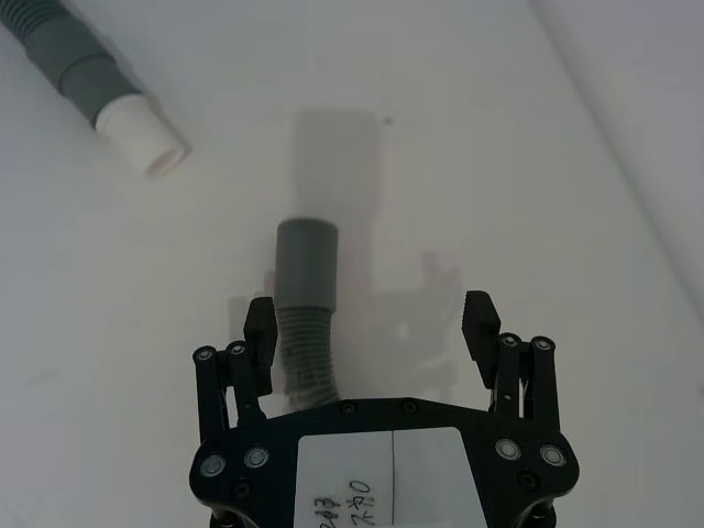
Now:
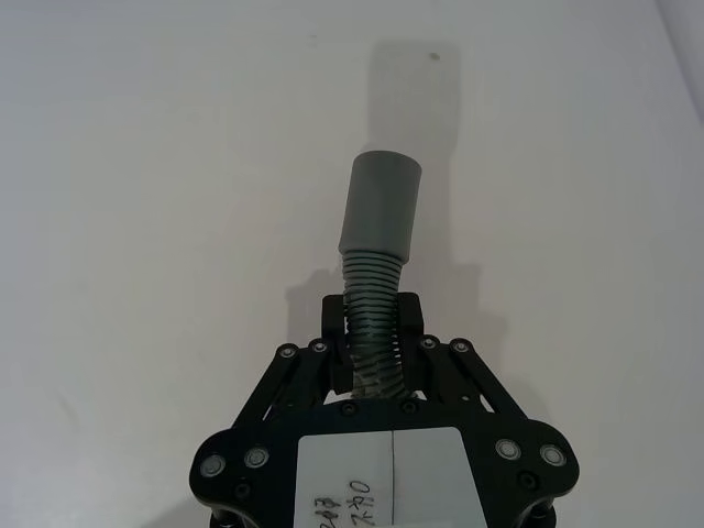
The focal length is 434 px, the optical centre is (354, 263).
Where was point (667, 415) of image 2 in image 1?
[617, 456]
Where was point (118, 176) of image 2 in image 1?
[85, 263]
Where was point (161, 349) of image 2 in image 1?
[133, 447]
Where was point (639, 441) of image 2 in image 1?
[600, 485]
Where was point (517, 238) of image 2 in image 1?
hidden
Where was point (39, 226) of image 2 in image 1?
out of view
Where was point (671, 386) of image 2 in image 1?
[617, 429]
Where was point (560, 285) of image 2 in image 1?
hidden
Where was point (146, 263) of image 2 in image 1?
[117, 353]
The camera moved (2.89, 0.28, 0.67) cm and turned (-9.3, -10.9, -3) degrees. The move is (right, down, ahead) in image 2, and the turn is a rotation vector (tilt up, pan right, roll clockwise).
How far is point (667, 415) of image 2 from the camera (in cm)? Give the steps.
In image 1: (617, 456)
Lens distortion: small
Corrected for the turn = (617, 456) rotated by (9.3, 10.9, 3) degrees = (713, 414)
Shift in x = 713 - 667 = 46 px
Pixels from centre = 713 - 354 = 359 px
Depth = (focal length × move right - pixels from centre × move ahead) / shift = (434 × 2.89 - 359 × 0.67) / 46 = (1254.26 - 240.53) / 46 = 1013.73 / 46 = 22.0 cm
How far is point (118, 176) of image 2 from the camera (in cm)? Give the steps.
In image 1: (85, 263)
Lens distortion: small
Corrected for the turn = (85, 263) rotated by (9.3, 10.9, 3) degrees = (188, 184)
Shift in x = 188 - 118 = 70 px
Pixels from centre = 188 - 354 = -166 px
Depth = (focal length × move right - pixels from centre × move ahead) / shift = (434 × 2.89 - (-166) × 0.67) / 70 = (1254.26 - (-111.22)) / 70 = 1365.48 / 70 = 19.5 cm
